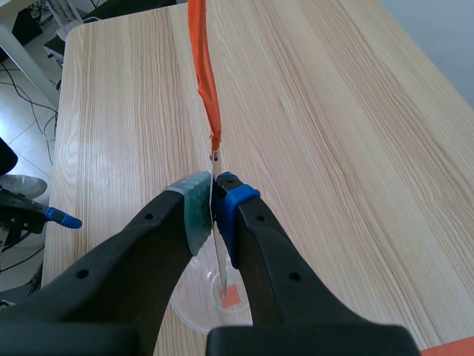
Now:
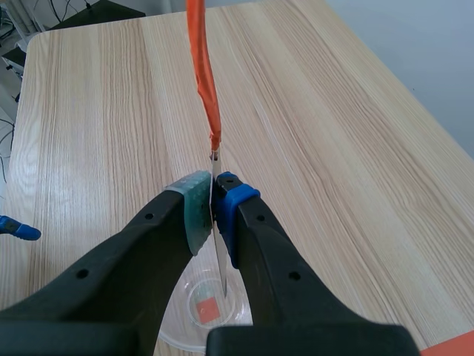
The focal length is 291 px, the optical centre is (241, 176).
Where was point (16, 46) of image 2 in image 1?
[56, 35]
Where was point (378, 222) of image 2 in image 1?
[399, 218]
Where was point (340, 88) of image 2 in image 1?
[369, 76]
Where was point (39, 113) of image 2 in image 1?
[77, 106]
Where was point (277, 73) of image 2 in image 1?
[304, 60]
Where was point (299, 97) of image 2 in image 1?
[325, 86]
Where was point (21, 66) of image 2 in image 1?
[61, 55]
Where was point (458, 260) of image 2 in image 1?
out of view
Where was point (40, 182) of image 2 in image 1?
[80, 172]
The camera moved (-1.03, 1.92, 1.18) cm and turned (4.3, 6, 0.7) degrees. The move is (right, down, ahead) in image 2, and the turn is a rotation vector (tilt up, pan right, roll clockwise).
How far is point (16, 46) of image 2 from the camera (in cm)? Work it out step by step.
Match in image 1: (56, 35)
Lens distortion: small
Corrected for the turn = (56, 35) rotated by (-4.3, -6, -0.7) degrees = (16, 54)
Disparity in y = 54 - 46 = 8 px, too small to triangulate
Depth ≈ 94.2 cm
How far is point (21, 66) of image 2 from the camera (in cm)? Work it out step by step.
Match in image 1: (61, 55)
Lens distortion: small
Corrected for the turn = (61, 55) rotated by (-4.3, -6, -0.7) degrees = (20, 75)
Disparity in y = 75 - 66 = 9 px, too small to triangulate
Depth ≈ 87.9 cm
